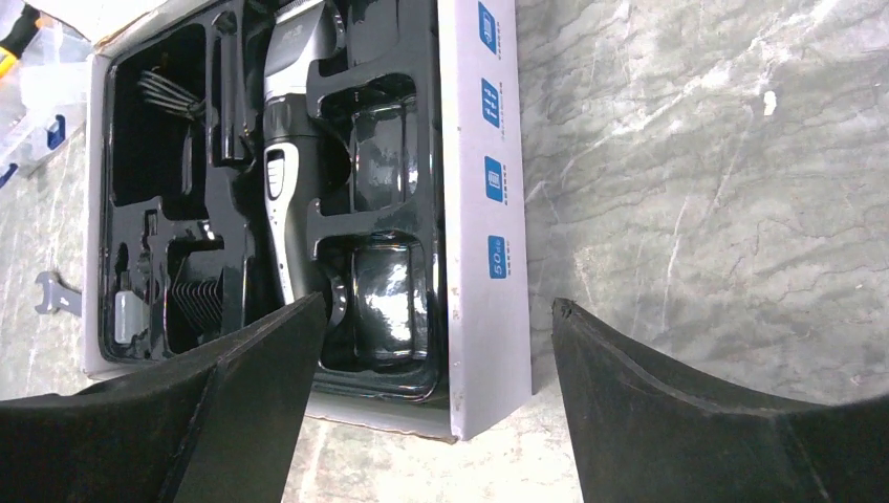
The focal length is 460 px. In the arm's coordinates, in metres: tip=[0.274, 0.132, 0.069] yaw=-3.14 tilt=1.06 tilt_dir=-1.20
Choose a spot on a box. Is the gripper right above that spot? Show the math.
Box: pixel (478, 346)
Spot straight below the gripper: (440, 306)
Error right in the image ~ 0.011 m
Error up in the image ~ -0.013 m
Image right, in the arm's axes = (cos(yaw), sin(yaw)) = (cos(-3.14), sin(-3.14)) = (-1.000, -0.002)
Image up, in the arm's axes = (-sin(yaw), cos(yaw)) = (0.002, -1.000)
Move = error right * image right + error up * image up = 0.011 * (-1.000, -0.002) + (-0.013) * (0.002, -1.000) = (-0.011, 0.013) m
New position = tip + move = (0.274, 0.132) + (-0.011, 0.013) = (0.263, 0.145) m
Length of the move = sqrt((-0.011)**2 + 0.013**2) = 0.017 m
Lined up (within 0.02 m)? 0.017 < 0.02, so yes
